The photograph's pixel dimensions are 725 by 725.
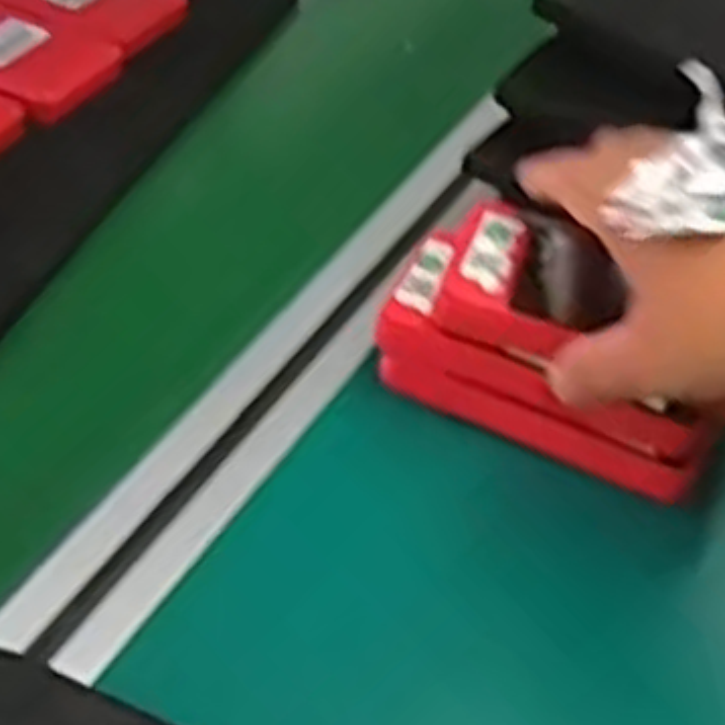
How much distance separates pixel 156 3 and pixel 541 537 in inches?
14.59

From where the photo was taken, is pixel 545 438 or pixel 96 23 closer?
pixel 545 438

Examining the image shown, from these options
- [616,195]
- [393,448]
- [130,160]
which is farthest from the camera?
[130,160]

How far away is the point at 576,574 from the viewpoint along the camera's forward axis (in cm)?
46.6

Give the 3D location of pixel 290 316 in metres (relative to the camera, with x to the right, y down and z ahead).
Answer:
(-0.030, -0.019, 0.563)

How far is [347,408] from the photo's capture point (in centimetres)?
48.4

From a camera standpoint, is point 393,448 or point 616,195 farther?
point 393,448

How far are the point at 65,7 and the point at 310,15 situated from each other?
907mm

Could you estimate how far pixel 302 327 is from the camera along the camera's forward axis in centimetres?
56.0

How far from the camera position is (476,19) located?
64.80 inches

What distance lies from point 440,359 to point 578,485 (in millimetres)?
66

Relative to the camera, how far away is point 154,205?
0.639m

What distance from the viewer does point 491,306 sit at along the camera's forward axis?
1.571ft

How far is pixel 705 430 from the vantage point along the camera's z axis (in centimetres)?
48.5

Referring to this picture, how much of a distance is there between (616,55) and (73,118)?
241mm

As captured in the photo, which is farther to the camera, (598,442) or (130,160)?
(130,160)

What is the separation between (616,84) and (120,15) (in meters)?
0.266

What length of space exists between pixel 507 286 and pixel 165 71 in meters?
0.269

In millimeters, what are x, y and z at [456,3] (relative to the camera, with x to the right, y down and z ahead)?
(109, -421, 1636)

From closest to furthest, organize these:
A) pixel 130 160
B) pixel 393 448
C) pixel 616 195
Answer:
1. pixel 616 195
2. pixel 393 448
3. pixel 130 160

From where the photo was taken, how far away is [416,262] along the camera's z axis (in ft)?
1.726

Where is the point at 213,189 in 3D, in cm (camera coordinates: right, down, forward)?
(-7.3, -8.5, 67.5)

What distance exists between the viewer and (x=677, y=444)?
0.485 metres
